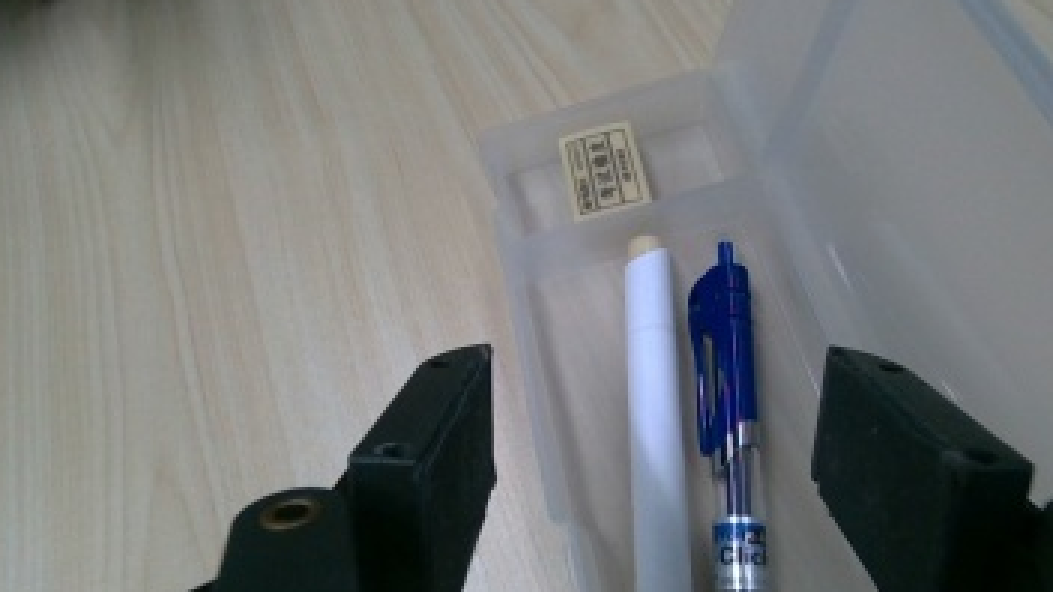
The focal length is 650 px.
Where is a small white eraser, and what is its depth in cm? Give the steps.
Position in the image: (608, 186)
Edges: (567, 179), (639, 160)
Apparent span = √((639 - 567)² + (179 - 160)²) = 74 px
Physical span ≈ 2.2 cm
Distance from the camera = focal length · physical span / apparent span = 650 · 2.2 / 74 = 19.3 cm
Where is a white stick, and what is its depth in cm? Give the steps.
Position in the image: (659, 506)
Edges: (632, 471), (683, 468)
Apparent span = √((683 - 632)² + (471 - 468)²) = 51 px
Physical span ≈ 1.2 cm
Distance from the camera = focal length · physical span / apparent span = 650 · 1.2 / 51 = 15.3 cm
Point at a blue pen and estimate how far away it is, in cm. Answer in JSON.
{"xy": [722, 291], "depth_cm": 16.7}
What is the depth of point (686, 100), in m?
0.203
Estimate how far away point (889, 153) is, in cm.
12.7
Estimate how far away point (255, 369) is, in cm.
19.3
